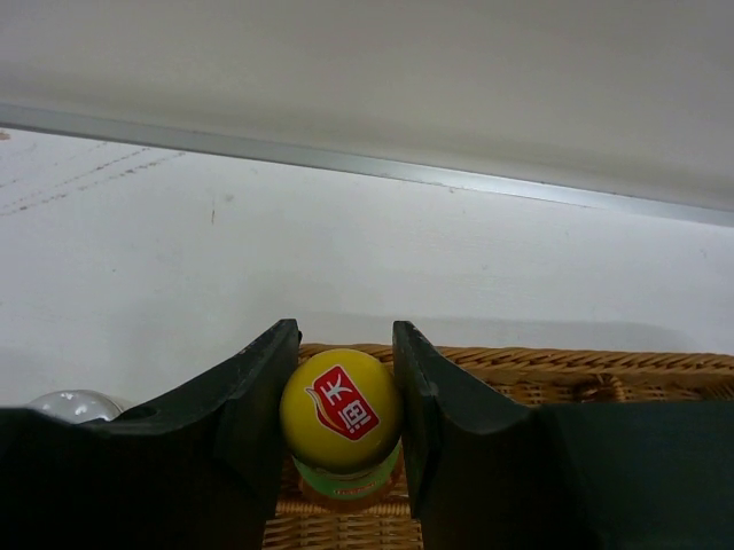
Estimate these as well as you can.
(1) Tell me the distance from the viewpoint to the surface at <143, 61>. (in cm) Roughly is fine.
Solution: 38
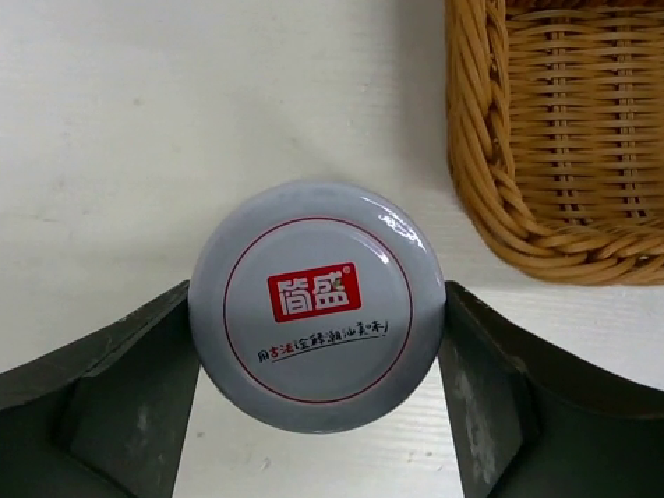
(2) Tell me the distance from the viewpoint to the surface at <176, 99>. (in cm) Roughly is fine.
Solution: 22
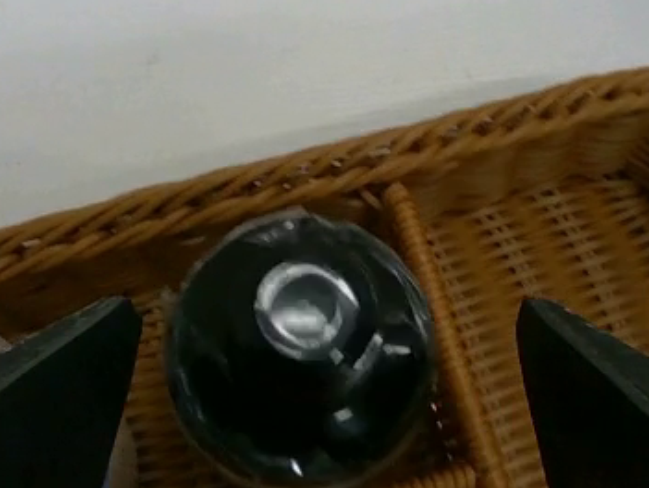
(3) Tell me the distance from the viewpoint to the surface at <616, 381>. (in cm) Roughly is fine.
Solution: 9
